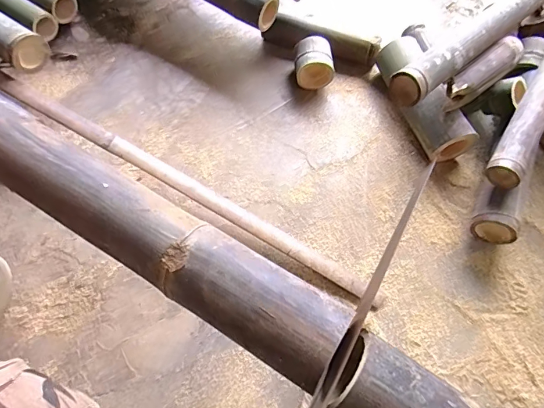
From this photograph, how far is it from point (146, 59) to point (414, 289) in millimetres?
678

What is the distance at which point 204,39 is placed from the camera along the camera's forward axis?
2.769ft

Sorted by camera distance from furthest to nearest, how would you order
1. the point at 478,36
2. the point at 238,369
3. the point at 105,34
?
the point at 105,34
the point at 478,36
the point at 238,369

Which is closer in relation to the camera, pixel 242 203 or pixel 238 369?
pixel 238 369

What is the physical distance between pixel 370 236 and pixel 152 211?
1.306 ft

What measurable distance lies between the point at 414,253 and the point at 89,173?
1.621 feet

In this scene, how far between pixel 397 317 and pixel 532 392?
0.665 feet

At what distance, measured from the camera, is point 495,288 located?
62.6 centimetres

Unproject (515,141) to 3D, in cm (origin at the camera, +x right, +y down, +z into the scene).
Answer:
(37.1, -9.5, 60.7)

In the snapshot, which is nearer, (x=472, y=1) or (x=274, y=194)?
(x=274, y=194)

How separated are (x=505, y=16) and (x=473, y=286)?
465 millimetres

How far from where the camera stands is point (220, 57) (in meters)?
0.829

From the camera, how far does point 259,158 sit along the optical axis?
2.352ft

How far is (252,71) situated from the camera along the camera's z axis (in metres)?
0.820

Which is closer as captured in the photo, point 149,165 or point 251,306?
point 251,306

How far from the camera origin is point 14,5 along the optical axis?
0.794 meters

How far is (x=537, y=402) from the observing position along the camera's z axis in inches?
21.74

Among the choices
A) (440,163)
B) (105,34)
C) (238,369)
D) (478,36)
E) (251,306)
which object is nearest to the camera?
(251,306)

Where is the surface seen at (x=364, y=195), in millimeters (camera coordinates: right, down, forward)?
(160, -15, 694)

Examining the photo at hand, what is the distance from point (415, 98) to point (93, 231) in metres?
0.465

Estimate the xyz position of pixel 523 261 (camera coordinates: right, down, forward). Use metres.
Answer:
(0.407, 0.093, 0.646)

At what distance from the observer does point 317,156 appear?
722 millimetres

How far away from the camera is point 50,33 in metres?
0.819
